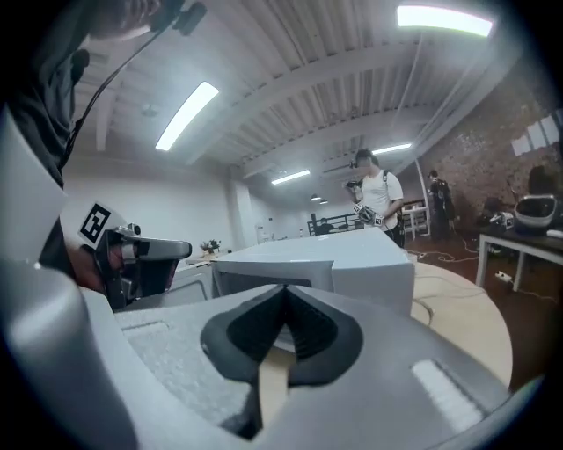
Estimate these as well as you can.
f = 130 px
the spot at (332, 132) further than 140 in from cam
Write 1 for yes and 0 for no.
0
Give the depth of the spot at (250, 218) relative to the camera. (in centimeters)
370.6 cm
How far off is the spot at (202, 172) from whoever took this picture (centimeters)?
272.5 cm
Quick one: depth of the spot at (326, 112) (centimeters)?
200.3 cm
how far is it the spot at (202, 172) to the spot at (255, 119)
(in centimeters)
171.9 cm
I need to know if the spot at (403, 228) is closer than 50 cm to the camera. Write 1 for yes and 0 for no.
0
